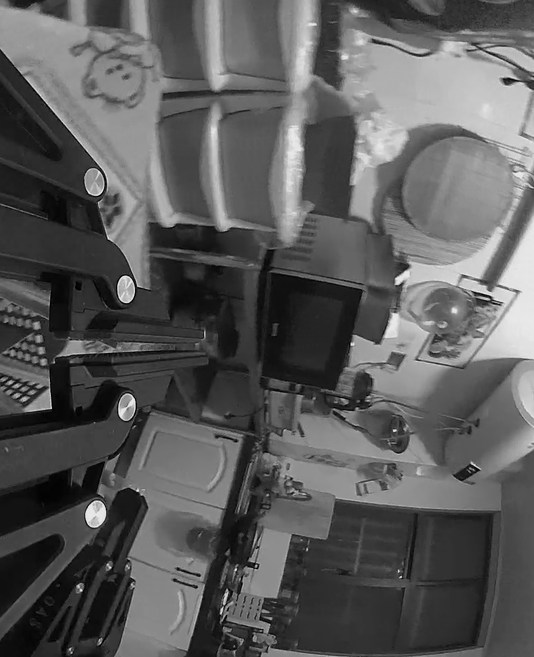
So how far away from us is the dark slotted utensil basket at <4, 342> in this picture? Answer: 0.275 m
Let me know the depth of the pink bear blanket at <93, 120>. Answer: 0.420 m
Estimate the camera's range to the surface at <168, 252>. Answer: 0.871 m
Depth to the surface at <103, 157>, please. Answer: 0.479 m
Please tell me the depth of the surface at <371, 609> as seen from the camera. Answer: 1.684 m
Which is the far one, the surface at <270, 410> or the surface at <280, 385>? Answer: The surface at <270, 410>
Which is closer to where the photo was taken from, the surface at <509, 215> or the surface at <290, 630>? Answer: The surface at <509, 215>
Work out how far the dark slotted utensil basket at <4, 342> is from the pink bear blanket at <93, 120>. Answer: 0.375 m
